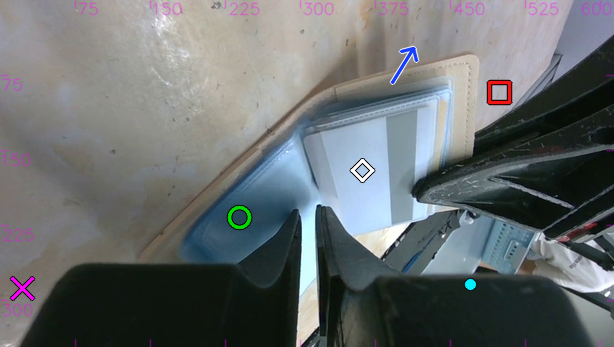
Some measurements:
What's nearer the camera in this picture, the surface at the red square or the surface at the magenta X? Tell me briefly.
Should be the surface at the magenta X.

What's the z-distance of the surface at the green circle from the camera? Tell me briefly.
Somewhere near 13.2cm.

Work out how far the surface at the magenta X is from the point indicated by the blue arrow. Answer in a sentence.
It's about 19.7cm.

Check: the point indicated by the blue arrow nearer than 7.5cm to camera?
no

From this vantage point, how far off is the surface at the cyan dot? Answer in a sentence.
The surface at the cyan dot sits about 3.4cm away.

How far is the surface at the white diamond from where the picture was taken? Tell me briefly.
Around 15.7cm.

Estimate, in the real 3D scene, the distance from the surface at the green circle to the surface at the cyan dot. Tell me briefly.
Best guess: 11.0cm.

